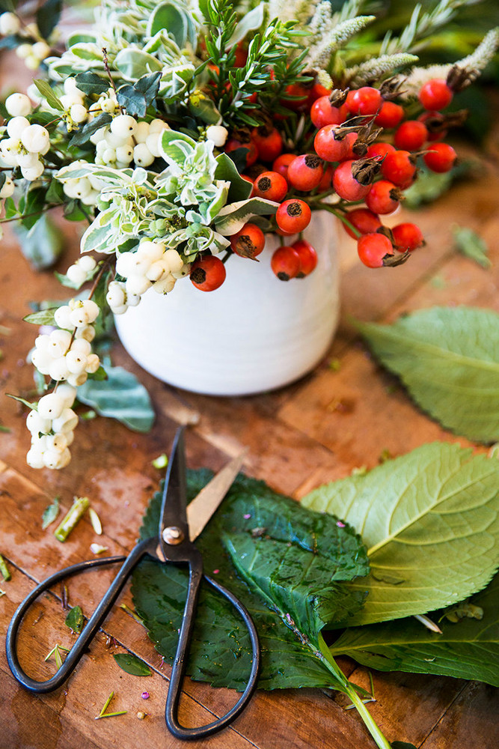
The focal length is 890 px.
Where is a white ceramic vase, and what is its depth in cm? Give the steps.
Position in the image: (239, 324)
Edges: (136, 360), (337, 290)
Apparent span = sqrt((337 - 136)**2 + (360 - 290)**2) = 213 px
Real span ~ 11.4 cm
Depth = focal length * real span / apparent span = 890 * 11.4 / 213 = 47.6 cm
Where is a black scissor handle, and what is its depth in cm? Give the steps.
Position in the image: (184, 653)
Edges: (200, 557), (200, 737)
Apparent span = 737 - 557 = 180 px
Real span ~ 8.2 cm
Depth = focal length * real span / apparent span = 890 * 8.2 / 180 = 40.5 cm
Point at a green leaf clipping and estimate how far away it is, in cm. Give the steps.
Position in the image: (271, 570)
Edges: (144, 619), (363, 556)
Apparent span = sqrt((363 - 144)**2 + (619 - 556)**2) = 228 px
Real span ~ 11.0 cm
Depth = focal length * real span / apparent span = 890 * 11.0 / 228 = 42.9 cm
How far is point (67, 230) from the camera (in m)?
0.604
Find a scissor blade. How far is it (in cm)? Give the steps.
Position in the image: (212, 496)
Edges: (188, 535), (245, 452)
Apparent span = sqrt((245 - 188)**2 + (535 - 452)**2) = 101 px
Real span ~ 5.2 cm
Depth = focal length * real span / apparent span = 890 * 5.2 / 101 = 45.8 cm
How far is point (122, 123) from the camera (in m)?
0.383
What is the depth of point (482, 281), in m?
0.600
